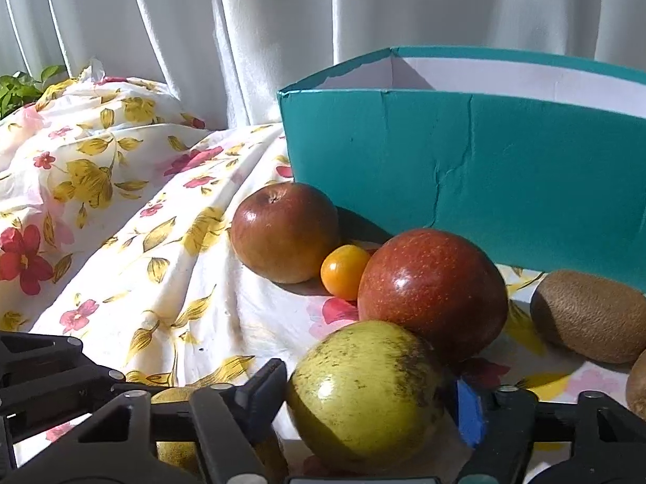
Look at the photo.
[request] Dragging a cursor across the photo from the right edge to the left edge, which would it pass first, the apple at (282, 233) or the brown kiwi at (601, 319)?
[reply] the brown kiwi
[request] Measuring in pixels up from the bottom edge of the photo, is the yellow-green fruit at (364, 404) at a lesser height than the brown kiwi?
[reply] yes
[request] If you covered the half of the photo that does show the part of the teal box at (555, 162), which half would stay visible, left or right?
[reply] left
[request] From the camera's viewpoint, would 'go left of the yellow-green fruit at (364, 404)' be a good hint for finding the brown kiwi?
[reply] no
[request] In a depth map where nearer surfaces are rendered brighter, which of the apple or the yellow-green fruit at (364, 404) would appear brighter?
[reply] the yellow-green fruit
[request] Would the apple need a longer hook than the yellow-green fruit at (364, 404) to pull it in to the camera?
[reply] yes
